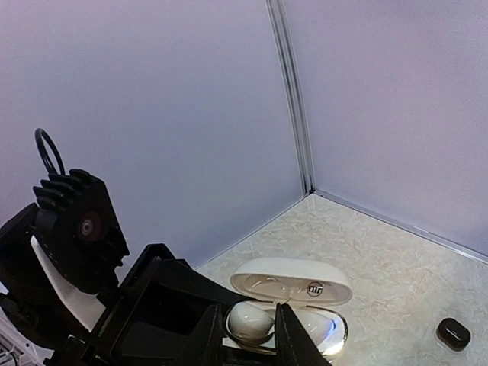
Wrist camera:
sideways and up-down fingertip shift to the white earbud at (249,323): right: 0.1 cm, down: 0.9 cm
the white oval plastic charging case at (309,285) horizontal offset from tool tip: right: 2.5 cm
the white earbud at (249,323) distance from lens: 9.9 cm
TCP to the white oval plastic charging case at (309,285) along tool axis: 0.9 cm
